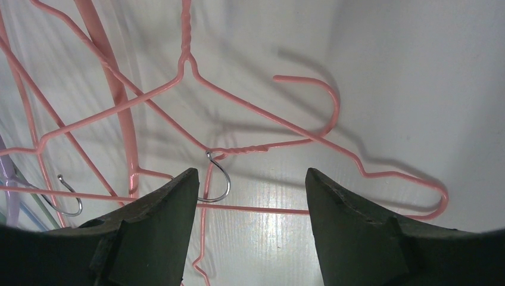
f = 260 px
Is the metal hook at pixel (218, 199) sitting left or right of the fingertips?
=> left
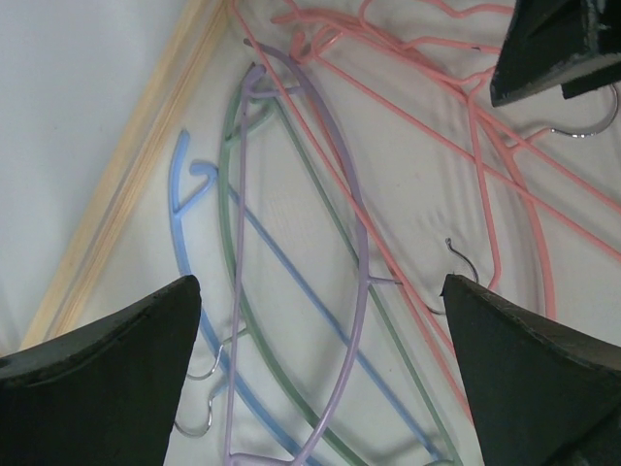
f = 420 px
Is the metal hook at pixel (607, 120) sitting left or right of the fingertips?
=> right
